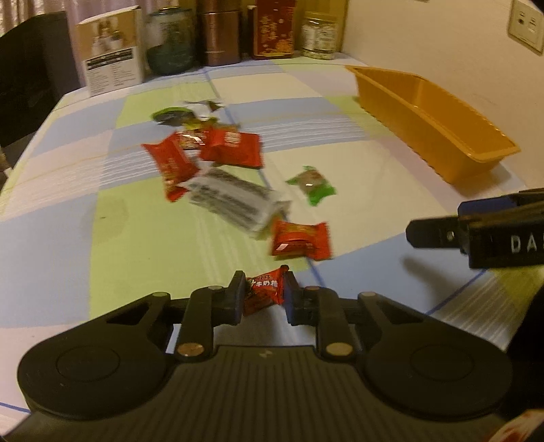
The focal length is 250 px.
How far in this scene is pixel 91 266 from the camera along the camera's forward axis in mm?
173

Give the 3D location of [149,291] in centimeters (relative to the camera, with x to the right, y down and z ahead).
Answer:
(-8.3, 5.5, 16.5)

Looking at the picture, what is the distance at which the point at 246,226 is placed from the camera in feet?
0.658

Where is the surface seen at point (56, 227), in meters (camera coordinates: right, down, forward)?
(-0.212, 0.013, 0.197)

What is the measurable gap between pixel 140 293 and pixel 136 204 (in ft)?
0.312

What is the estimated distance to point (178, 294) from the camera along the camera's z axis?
0.544 ft

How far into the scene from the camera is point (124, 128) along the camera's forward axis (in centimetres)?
32.6

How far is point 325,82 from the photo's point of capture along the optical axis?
0.462 m

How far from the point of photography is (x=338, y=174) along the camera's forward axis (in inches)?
10.28

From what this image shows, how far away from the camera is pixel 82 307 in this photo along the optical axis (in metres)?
0.149

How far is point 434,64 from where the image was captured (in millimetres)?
406

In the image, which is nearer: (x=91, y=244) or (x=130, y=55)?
(x=91, y=244)

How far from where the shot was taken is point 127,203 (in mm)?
224

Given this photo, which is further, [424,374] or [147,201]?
[147,201]

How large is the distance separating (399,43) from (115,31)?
663 millimetres

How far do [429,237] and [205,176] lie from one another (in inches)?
7.30

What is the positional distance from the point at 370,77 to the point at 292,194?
0.976 feet

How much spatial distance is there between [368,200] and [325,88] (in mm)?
307

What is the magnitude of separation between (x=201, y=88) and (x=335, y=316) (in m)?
0.462

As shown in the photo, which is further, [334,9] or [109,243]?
[334,9]

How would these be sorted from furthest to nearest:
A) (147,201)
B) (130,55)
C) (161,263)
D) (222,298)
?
(130,55), (147,201), (161,263), (222,298)

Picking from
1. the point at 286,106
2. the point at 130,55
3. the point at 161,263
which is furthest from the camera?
the point at 130,55

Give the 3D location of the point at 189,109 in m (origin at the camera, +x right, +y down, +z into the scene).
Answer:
(-0.094, -0.133, 0.293)
